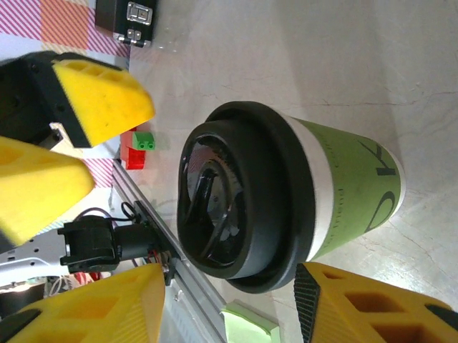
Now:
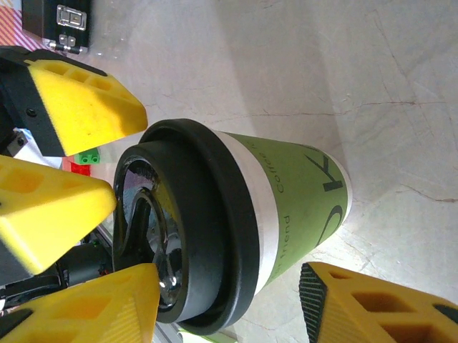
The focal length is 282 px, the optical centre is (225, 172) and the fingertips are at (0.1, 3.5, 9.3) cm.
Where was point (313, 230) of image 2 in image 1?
[364, 209]
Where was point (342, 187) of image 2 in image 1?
[395, 175]
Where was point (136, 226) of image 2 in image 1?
[199, 196]
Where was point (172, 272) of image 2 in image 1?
[236, 231]
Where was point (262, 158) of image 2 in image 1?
[320, 136]
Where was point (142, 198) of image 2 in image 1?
[209, 169]
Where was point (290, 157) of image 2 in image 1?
[345, 140]
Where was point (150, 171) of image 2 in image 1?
[219, 145]
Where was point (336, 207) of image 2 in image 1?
[388, 193]
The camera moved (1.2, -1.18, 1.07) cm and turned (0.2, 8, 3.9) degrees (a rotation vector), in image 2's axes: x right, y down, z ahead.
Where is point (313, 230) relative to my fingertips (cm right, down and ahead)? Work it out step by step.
Same point in image 1: (364, 209)
Lens distortion: small
With the camera's turn undone = (364, 209) rotated by (-0.2, -8, -3.9) degrees = (320, 200)
Shift in y = 200 − 230 = -30 px
Pixels from centre = 200 − 172 = 28 px
Depth = (focal length × move down − pixels from centre × move ahead) ÷ shift = (282 × (-1.18) − 28 × 1.07) ÷ (-30) = (-332.76 − 29.96) ÷ (-30) = -362.72 ÷ (-30) = 12.1 cm
Right of the camera = (x − centre x) × depth ÷ focal length = (313 − 225) × 12.1 ÷ 282 = 3.8 cm
Down from the camera = (y − centre y) × depth ÷ focal length = (230 − 172) × 12.1 ÷ 282 = 2.5 cm
Offset = (right, down, depth) − fingertips = (3.8, 2.5, 12.1) − (0.1, 3.5, 9.3) = (3.7, -1.0, 2.8) cm
If I closed now, would that point be between the fingertips? no
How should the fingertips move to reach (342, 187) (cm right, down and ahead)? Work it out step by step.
Same point in image 1: (395, 175)
Lens distortion: small
With the camera's turn undone = (395, 175) rotated by (-0.2, -8, -3.9) degrees = (345, 166)
Shift in y = 166 − 187 = -21 px
Pixels from centre = 166 − 172 = -6 px
Depth = (focal length × move down − pixels from centre × move ahead) ÷ shift = (282 × (-1.18) − (-6) × 1.07) ÷ (-21) = (-332.76 − (-6.42)) ÷ (-21) = -326.34 ÷ (-21) = 15.5 cm
Right of the camera = (x − centre x) × depth ÷ focal length = (342 − 225) × 15.5 ÷ 282 = 6.4 cm
Down from the camera = (y − centre y) × depth ÷ focal length = (187 − 172) × 15.5 ÷ 282 = 0.8 cm
Offset = (right, down, depth) − fingertips = (6.4, 0.8, 15.5) − (0.1, 3.5, 9.3) = (6.3, -2.7, 6.2) cm
If I closed now, would that point be between the fingertips? no
